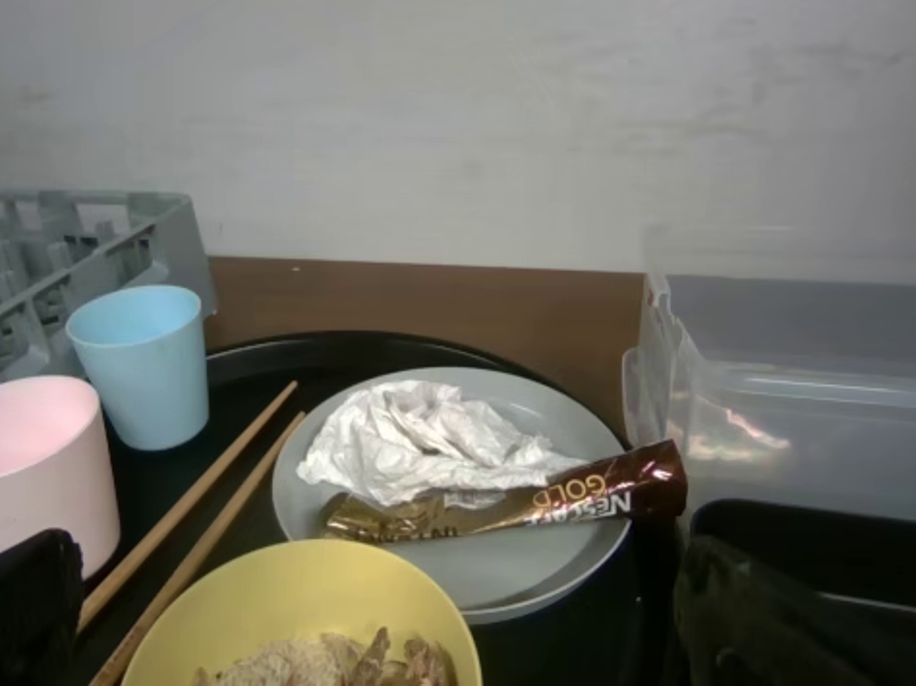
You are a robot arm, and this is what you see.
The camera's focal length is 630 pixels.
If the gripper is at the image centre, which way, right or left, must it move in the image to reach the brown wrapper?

right

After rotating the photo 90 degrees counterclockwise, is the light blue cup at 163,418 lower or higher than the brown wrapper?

lower

